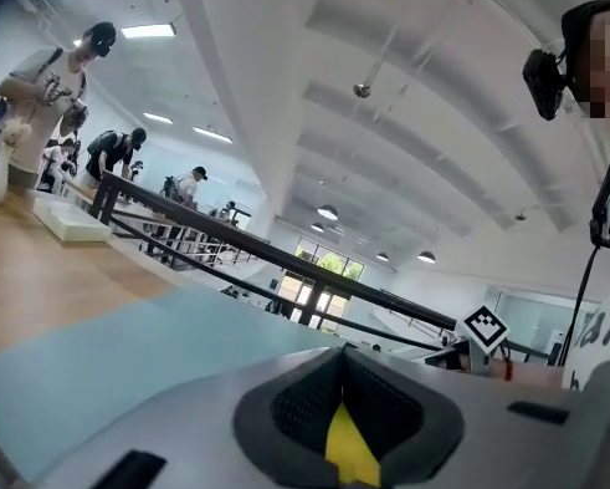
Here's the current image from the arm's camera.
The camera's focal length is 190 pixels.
Operator: Could you estimate how far point (447,135) is from the camera (m)? Leave out the unit.
Robot: 2.29
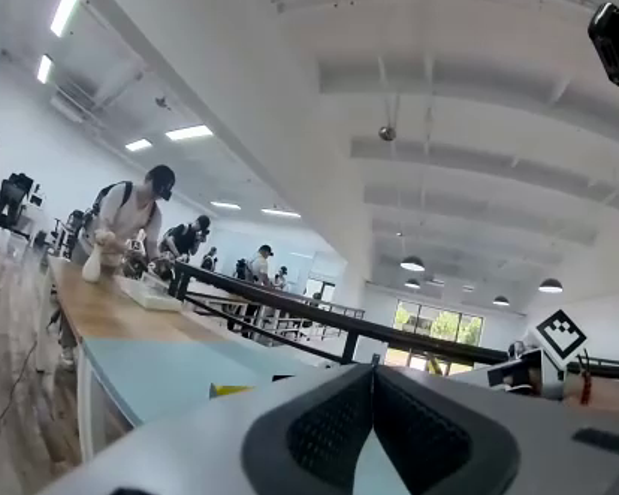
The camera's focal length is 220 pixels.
Operator: Could you estimate how far point (307,234) is from the camera (m)? Leave out the unit.
Robot: 6.00
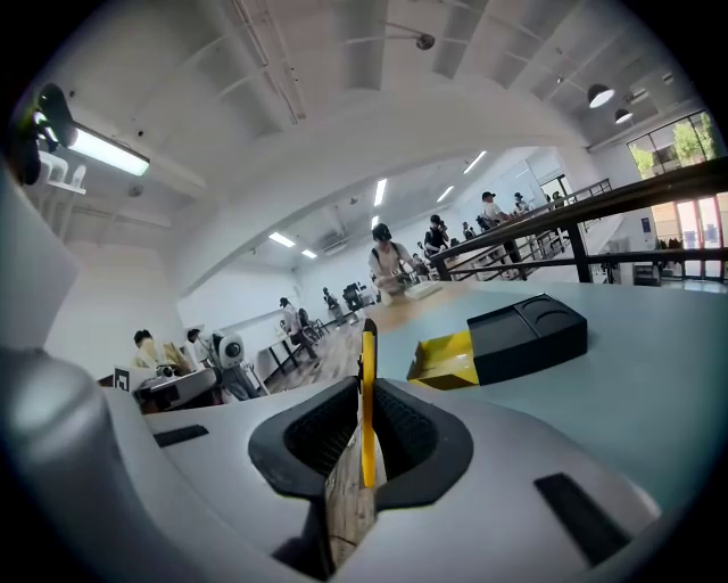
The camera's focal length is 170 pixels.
Operator: Could you estimate how far point (405,167) is from the camera (m)? Leave out the unit.
Robot: 1.77
